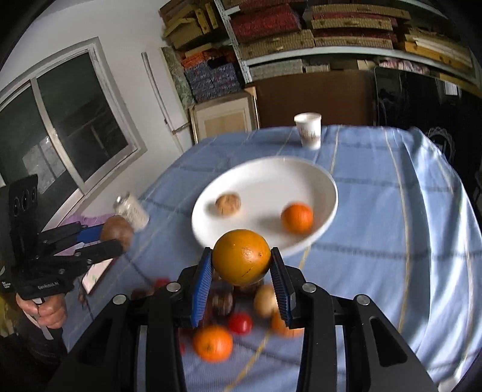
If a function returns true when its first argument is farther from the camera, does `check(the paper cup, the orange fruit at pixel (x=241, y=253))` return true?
Yes

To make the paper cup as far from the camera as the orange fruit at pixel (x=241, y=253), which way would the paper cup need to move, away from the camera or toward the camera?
Toward the camera

